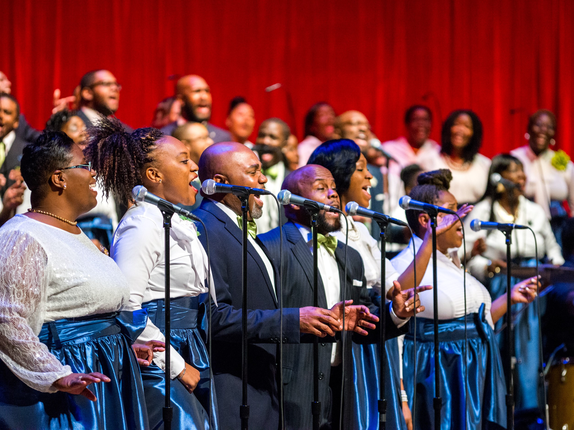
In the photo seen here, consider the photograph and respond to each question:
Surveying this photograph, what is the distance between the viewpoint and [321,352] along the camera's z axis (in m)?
6.62

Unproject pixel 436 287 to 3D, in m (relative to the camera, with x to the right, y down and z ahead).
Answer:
(0.67, 0.32, 6.82)

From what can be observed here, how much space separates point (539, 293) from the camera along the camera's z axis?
9.96 m

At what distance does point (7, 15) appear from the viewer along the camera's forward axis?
13.6m

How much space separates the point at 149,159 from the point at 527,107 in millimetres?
11543

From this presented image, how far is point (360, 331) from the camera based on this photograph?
6.20m

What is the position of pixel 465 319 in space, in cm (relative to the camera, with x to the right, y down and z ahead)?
(87, 51, 748)

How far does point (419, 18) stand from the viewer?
16864mm

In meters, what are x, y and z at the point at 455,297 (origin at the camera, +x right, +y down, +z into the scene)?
(0.87, 0.43, 7.86)

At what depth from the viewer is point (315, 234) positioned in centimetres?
584

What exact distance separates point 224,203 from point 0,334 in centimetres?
219

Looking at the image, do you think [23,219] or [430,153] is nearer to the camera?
[23,219]

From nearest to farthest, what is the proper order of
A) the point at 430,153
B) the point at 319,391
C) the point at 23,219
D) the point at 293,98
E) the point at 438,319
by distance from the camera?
the point at 23,219 < the point at 319,391 < the point at 438,319 < the point at 430,153 < the point at 293,98

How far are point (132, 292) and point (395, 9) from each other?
11914 millimetres

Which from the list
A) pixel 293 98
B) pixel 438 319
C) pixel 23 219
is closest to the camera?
pixel 23 219

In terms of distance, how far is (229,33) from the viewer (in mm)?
15404

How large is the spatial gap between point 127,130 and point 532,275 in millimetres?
4871

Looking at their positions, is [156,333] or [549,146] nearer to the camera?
[156,333]

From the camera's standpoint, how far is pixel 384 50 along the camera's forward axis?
656 inches

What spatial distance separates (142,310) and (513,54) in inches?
483

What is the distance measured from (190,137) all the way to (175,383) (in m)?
5.17

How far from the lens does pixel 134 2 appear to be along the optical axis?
14.5 meters
